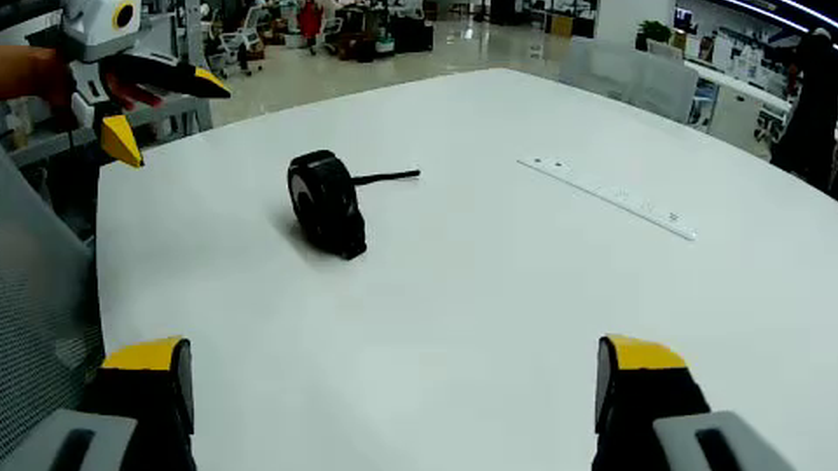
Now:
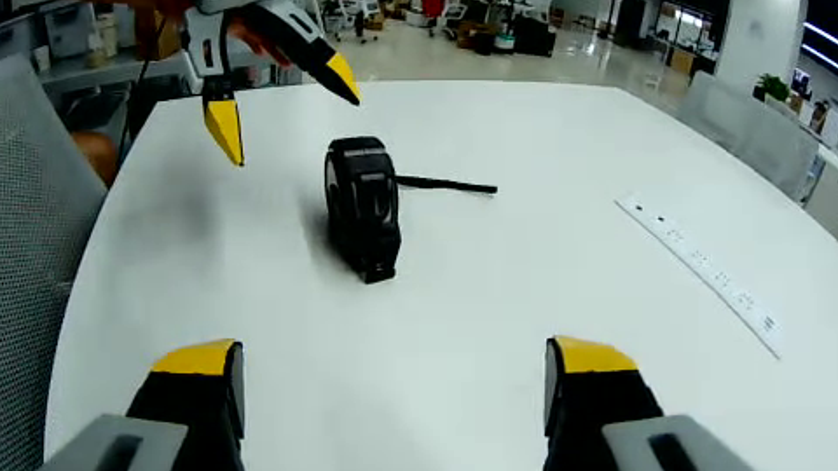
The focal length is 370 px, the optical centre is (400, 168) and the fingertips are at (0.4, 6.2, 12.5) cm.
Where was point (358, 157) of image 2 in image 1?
[319, 166]
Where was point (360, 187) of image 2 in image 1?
[328, 187]
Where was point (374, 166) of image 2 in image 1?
[334, 169]
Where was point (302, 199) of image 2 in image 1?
[272, 213]
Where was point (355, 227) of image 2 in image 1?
[327, 219]
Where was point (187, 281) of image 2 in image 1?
[194, 304]
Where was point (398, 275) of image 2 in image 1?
[370, 248]
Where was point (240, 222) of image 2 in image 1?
[226, 244]
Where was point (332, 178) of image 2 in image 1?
[301, 188]
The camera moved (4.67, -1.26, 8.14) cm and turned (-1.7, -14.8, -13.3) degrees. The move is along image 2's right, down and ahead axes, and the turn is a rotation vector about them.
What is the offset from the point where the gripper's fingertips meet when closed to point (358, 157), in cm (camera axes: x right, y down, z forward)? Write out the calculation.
Same point in image 1: (319, 166)
Lens distortion: small
Without the rotation = (319, 166) rotated by (1.7, 14.8, 13.3) degrees = (419, 148)
Disparity in x = 419 - 358 = 61 px
Pixels from centre = 419 - 400 = 19 px
Depth = (focal length × move right - pixels from centre × move ahead) / disparity = (370 × 4.67 - 19 × 8.14) / 61 = (1727.9 - 154.66) / 61 = 1573.24 / 61 = 25.8 cm
Right of the camera = (x - centre x) × depth / focal length = (358 - 400) × 25.8 / 370 = -2.9 cm
Down from the camera = (y - centre y) × depth / focal length = (157 - 168) × 25.8 / 370 = -0.8 cm
From the fingertips = (right, down, depth) - fingertips = (-2.9, -0.8, 25.8) - (0.4, 6.2, 12.5) = (-3.3, -7.0, 13.3) cm
Would the fingertips close on that exact spot? no
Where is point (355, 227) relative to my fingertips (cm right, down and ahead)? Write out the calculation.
Same point in image 1: (327, 219)
Lens distortion: small
Without the rotation = (327, 219) rotated by (1.7, 14.8, 13.3) degrees = (415, 200)
Disparity in x = 415 - 355 = 60 px
Pixels from centre = 415 - 400 = 15 px
Depth = (focal length × move right - pixels from centre × move ahead) / disparity = (370 × 4.67 - 15 × 8.14) / 60 = (1727.9 - 122.1) / 60 = 1605.8 / 60 = 26.8 cm
Right of the camera = (x - centre x) × depth / focal length = (355 - 400) × 26.8 / 370 = -3.3 cm
Down from the camera = (y - centre y) × depth / focal length = (227 - 168) × 26.8 / 370 = 4.3 cm
From the fingertips = (right, down, depth) - fingertips = (-3.3, 4.3, 26.8) - (0.4, 6.2, 12.5) = (-3.7, -1.9, 14.3) cm
Would the fingertips close on that exact spot? no
